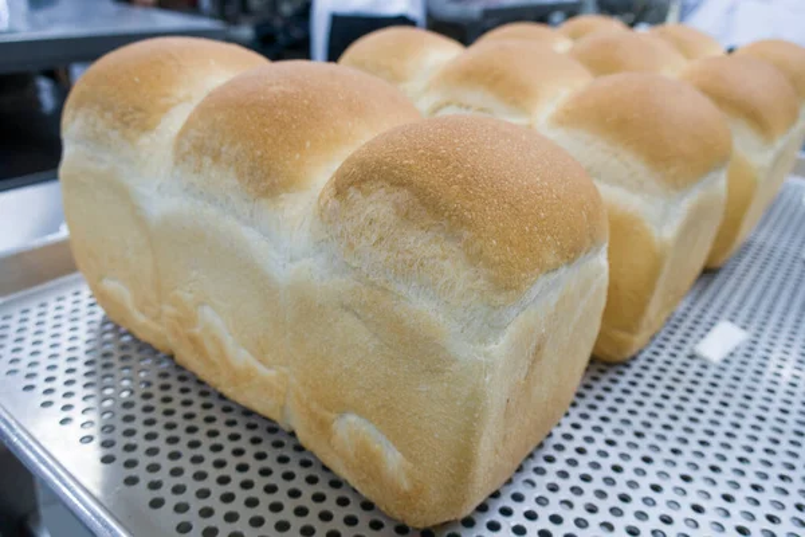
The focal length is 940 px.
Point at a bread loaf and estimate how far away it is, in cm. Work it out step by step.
Position in the image: (342, 261)
Opposite edges: (69, 108), (572, 389)
Size in the image = sqrt((572 - 69)**2 + (389 - 108)**2) = 576 px
Real size ~ 29.0 cm
Depth = focal length * real size / size in the image = 940 * 29.0 / 576 = 47.3 cm
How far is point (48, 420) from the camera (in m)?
0.503
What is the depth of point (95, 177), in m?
0.566
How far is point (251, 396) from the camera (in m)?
0.521
